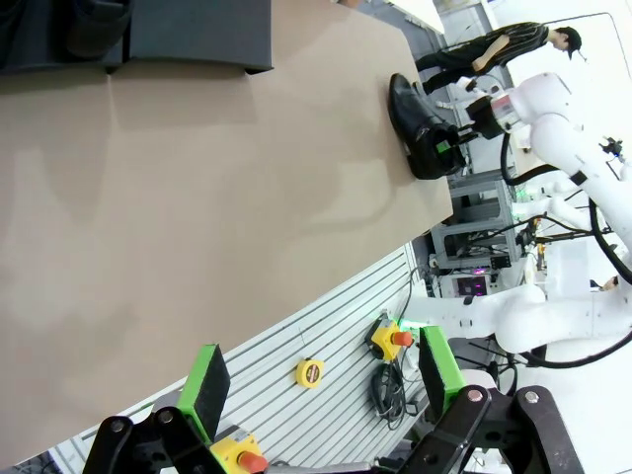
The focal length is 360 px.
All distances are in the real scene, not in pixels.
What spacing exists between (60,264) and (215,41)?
316 millimetres

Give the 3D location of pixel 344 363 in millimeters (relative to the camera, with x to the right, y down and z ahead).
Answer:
(65, 286, 820)

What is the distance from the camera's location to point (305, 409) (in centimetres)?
71.9

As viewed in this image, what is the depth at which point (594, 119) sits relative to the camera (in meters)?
2.514

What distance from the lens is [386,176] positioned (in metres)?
0.770

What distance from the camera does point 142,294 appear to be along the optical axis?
0.371 meters

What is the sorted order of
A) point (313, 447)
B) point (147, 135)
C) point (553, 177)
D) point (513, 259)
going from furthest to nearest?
point (553, 177)
point (513, 259)
point (313, 447)
point (147, 135)

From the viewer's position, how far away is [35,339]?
272 millimetres

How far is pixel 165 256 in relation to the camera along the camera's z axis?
15.61 inches

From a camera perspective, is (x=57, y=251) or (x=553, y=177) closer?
(x=57, y=251)

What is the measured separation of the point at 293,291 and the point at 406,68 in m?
0.747

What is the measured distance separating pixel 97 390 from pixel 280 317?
0.280m

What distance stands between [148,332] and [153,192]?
0.163 meters

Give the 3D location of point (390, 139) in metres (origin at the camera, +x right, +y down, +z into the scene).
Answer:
(0.172, -0.242, 0.803)

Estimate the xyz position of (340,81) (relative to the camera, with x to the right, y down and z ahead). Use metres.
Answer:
(0.047, -0.330, 0.681)

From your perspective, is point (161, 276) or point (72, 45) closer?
point (72, 45)

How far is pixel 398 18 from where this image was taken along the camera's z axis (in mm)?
3086

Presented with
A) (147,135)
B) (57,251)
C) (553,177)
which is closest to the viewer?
(57,251)

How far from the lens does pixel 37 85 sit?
0.920ft

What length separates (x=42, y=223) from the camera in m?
0.292

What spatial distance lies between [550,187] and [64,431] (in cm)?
343.7

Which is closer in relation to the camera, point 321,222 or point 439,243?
point 321,222

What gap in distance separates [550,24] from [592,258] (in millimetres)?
2339
